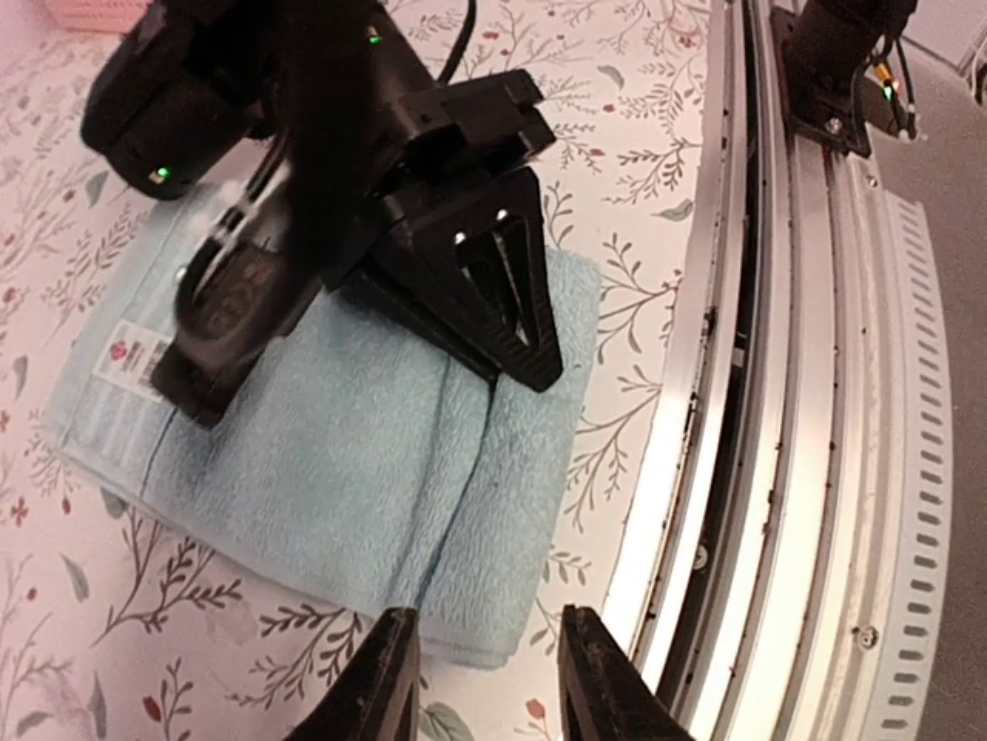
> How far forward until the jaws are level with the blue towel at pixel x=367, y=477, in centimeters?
8.8 centimeters.
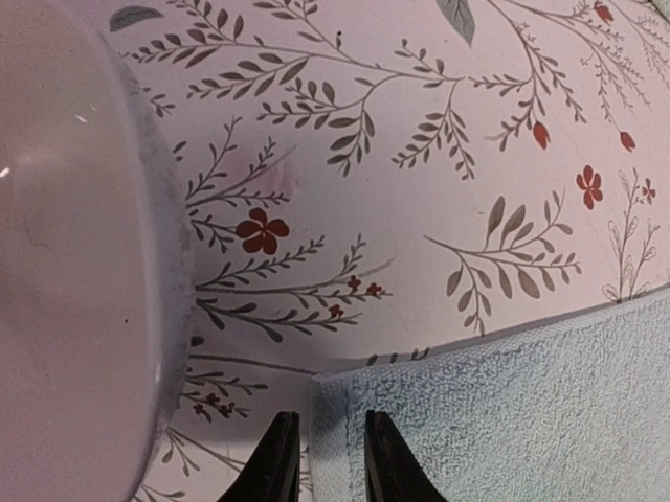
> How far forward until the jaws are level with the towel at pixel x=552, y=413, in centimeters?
1.3 centimeters.
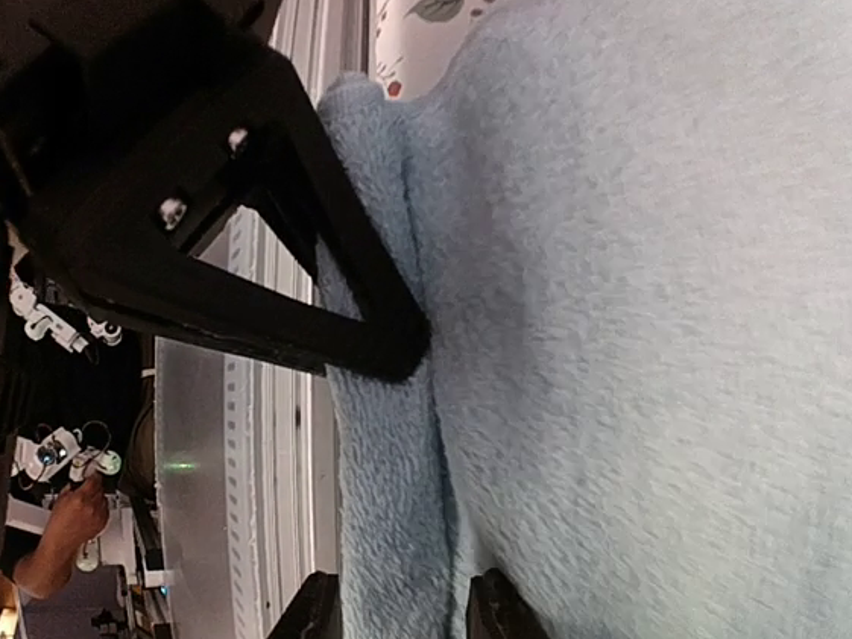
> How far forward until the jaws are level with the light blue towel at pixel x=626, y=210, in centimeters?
2.2 centimeters.
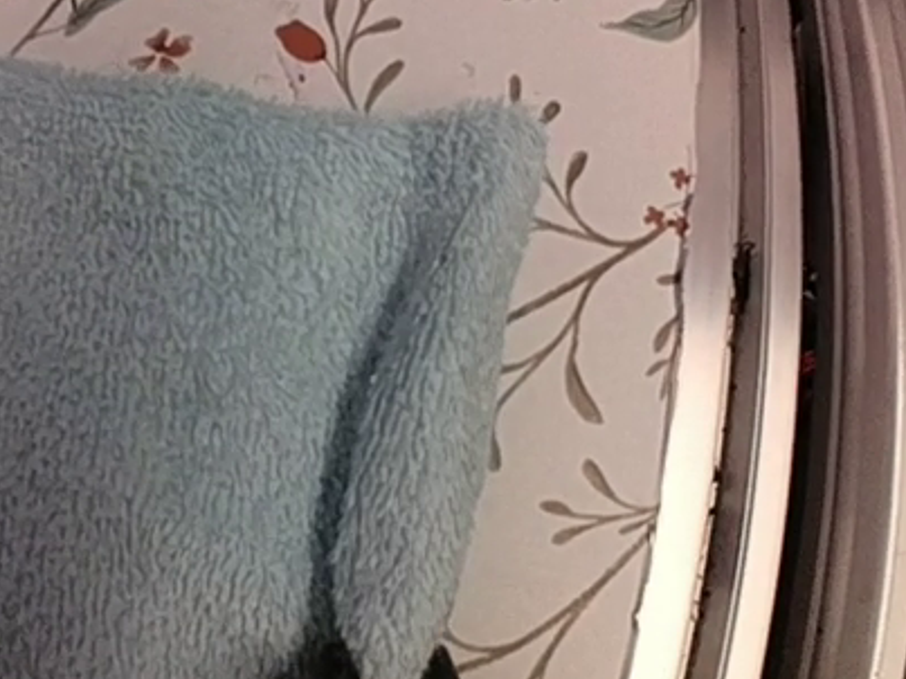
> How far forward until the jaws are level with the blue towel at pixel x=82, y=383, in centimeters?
2.3 centimeters.
